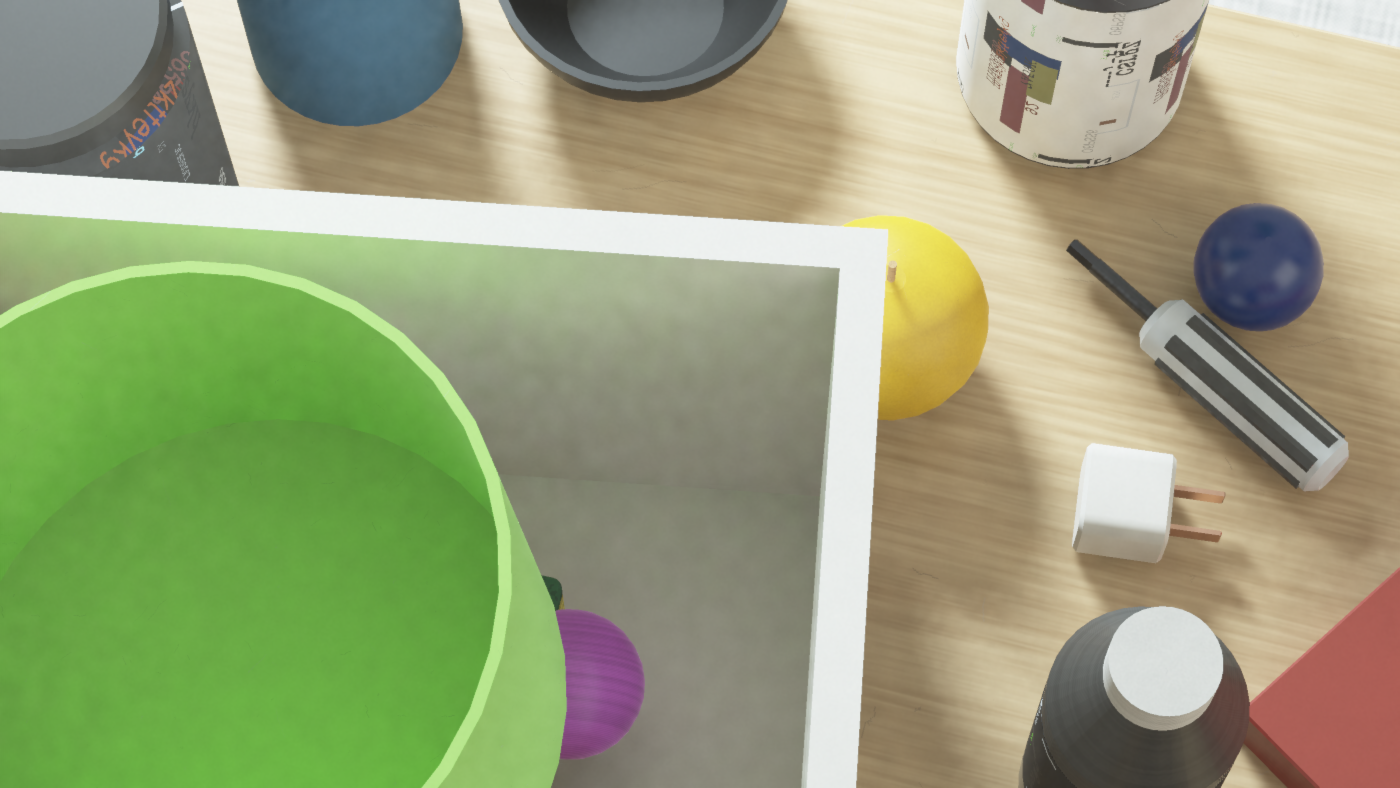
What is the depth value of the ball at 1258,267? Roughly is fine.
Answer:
98 cm
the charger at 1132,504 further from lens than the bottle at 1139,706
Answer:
yes
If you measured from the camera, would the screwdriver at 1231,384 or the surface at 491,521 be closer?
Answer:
the surface at 491,521
